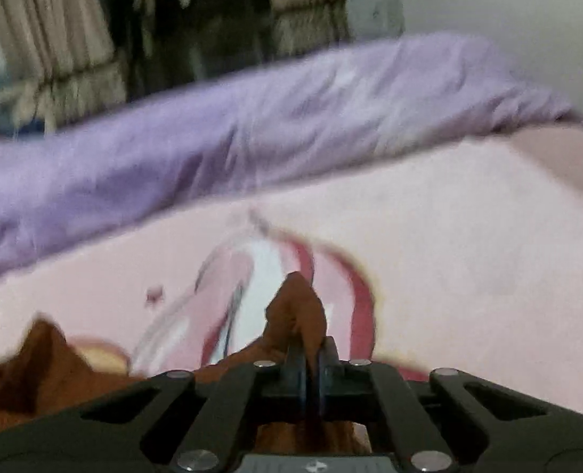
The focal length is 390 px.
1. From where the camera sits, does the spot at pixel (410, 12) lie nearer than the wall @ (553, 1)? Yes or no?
No.
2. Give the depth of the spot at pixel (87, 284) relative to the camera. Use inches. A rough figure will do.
17 inches.
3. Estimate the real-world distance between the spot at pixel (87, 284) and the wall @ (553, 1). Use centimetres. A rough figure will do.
144 centimetres.
